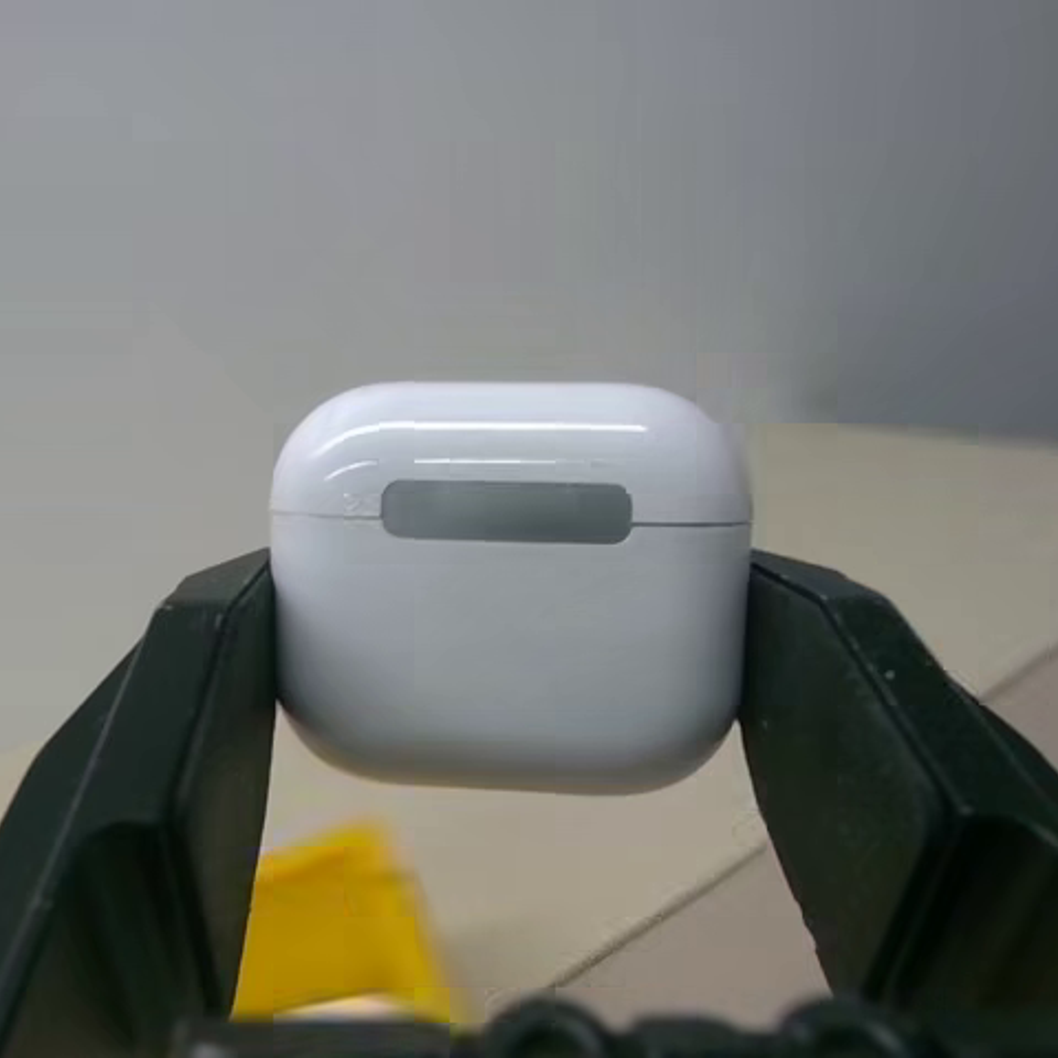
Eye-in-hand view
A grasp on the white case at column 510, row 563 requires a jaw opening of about 47 mm.
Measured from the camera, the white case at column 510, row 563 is 86 mm away.
